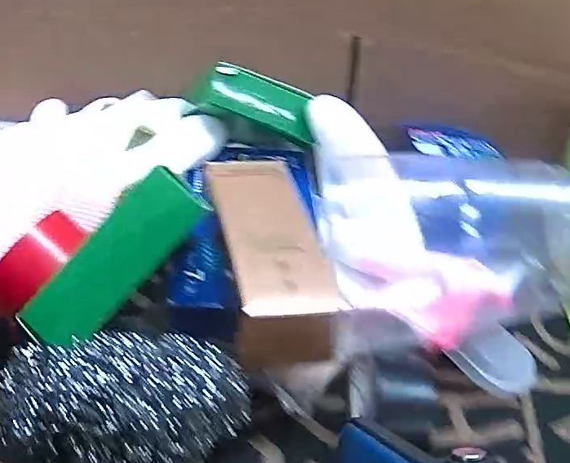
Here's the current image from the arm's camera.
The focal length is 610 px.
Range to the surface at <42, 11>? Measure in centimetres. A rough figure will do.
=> 31
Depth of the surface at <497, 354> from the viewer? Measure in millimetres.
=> 212
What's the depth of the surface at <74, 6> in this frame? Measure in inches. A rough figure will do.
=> 12
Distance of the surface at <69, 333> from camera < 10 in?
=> Yes
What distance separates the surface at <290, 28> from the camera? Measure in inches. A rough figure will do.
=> 12
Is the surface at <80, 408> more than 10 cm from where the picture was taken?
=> Yes
